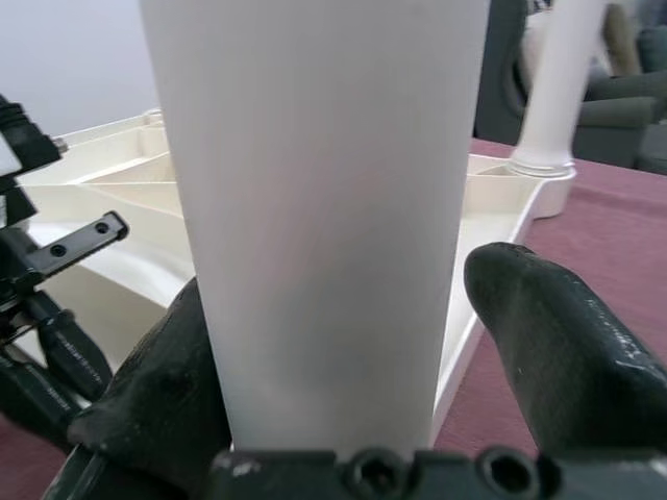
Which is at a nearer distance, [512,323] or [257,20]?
[257,20]

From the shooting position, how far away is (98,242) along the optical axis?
18.4 centimetres

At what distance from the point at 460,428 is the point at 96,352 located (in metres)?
0.16

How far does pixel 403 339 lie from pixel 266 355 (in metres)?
0.02

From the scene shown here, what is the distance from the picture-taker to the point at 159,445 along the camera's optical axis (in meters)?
0.06

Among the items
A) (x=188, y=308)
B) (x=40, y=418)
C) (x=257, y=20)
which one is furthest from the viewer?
(x=40, y=418)

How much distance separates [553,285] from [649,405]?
2.3 centimetres

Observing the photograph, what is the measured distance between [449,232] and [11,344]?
18.7 centimetres

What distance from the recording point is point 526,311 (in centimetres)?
7.4

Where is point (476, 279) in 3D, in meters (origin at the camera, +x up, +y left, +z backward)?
(-0.008, -0.032, -0.095)

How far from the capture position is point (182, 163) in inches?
2.38

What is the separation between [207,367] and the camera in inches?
2.56

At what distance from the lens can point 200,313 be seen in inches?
2.76

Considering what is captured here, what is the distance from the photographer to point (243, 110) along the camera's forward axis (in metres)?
0.05

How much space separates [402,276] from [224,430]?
3.8 centimetres

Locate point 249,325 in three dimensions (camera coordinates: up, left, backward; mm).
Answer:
(-12, 12, -60)

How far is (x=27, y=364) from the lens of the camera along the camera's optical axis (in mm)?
162

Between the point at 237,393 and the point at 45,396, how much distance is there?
135 mm

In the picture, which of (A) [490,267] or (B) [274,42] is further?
(A) [490,267]

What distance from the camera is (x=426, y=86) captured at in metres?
0.06

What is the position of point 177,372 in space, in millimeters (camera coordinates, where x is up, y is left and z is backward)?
(-19, 23, -61)

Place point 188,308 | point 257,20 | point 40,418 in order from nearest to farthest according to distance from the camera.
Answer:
point 257,20
point 188,308
point 40,418
